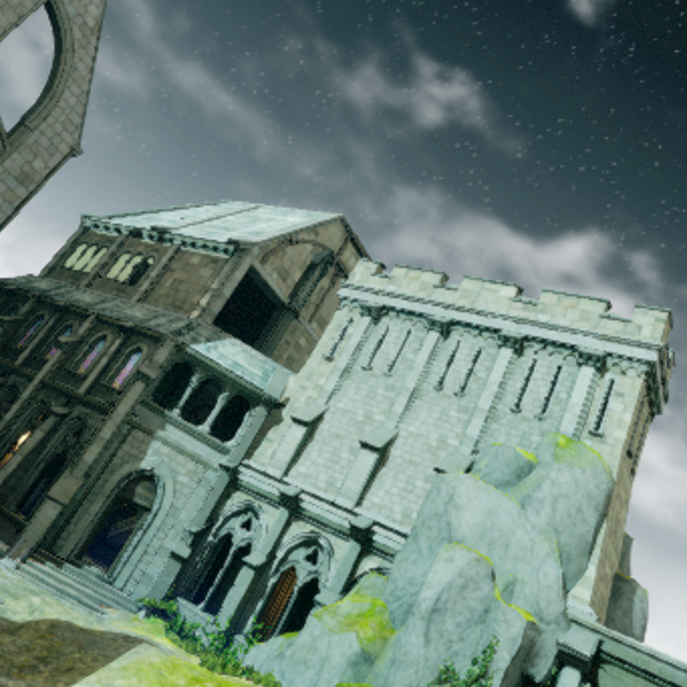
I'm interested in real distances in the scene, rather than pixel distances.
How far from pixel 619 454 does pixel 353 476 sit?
9.14m

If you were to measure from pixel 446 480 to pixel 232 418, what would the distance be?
1350 centimetres

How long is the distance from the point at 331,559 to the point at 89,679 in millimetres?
9653

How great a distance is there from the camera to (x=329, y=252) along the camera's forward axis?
34.2 metres

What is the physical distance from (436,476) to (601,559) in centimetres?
567

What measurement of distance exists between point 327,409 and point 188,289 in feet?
30.3

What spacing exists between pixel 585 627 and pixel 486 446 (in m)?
6.27

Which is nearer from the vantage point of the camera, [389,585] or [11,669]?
[11,669]

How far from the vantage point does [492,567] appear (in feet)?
59.8

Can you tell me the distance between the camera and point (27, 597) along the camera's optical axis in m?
19.6

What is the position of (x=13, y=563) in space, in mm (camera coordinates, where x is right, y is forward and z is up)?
(-10492, 22399, -6868)

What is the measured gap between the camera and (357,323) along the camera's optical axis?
93.5ft

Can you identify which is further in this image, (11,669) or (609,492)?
(609,492)

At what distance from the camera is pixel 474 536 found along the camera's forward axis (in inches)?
767

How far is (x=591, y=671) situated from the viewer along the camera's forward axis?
17760 mm

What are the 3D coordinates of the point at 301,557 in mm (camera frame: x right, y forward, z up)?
(-1364, 23830, -7341)

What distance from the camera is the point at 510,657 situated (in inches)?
676

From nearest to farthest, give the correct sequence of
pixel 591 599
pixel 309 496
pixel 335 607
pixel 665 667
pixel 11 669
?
pixel 11 669 < pixel 665 667 < pixel 591 599 < pixel 335 607 < pixel 309 496

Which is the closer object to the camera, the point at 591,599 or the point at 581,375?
the point at 591,599

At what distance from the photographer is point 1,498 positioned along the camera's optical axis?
25612 millimetres

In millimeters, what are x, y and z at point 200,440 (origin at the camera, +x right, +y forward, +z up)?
(-5581, 26768, -3681)

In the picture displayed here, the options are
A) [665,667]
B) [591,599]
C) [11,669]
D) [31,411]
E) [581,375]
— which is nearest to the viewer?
[11,669]

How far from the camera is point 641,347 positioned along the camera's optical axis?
2222cm
